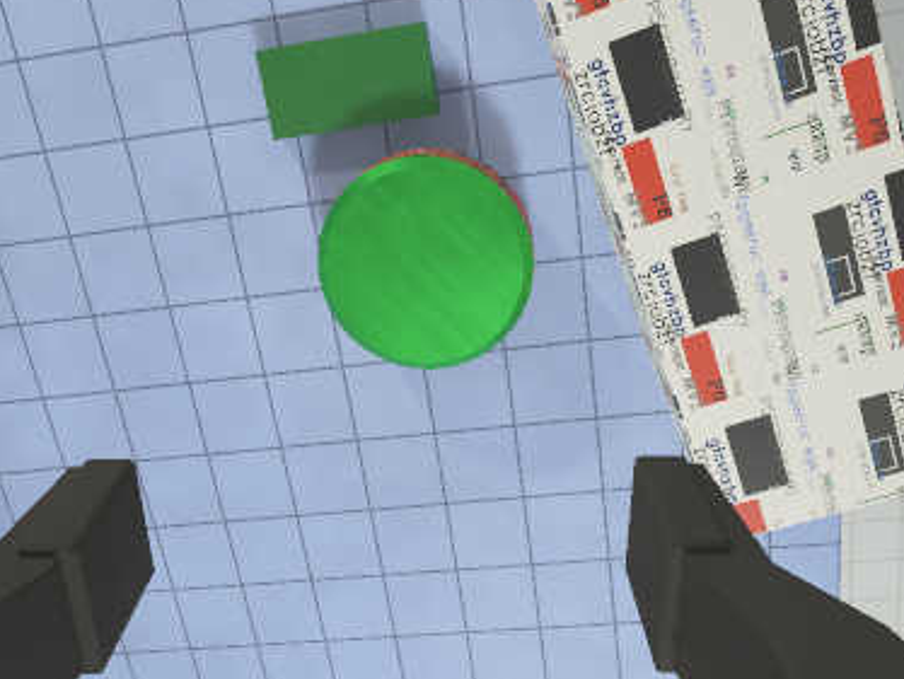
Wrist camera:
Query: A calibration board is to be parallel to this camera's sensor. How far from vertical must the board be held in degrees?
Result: 71 deg.
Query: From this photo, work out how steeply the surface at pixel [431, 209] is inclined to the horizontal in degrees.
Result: 0 deg.
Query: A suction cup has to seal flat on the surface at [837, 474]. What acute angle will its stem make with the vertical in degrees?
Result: 0 deg.
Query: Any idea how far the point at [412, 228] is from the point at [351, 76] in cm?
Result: 6.5 cm.
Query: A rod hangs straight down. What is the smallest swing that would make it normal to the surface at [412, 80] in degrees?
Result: 0 deg.
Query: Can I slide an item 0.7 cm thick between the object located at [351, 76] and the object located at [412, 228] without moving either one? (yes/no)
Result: Yes.
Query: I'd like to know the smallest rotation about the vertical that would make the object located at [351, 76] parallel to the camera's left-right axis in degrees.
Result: 9 deg.
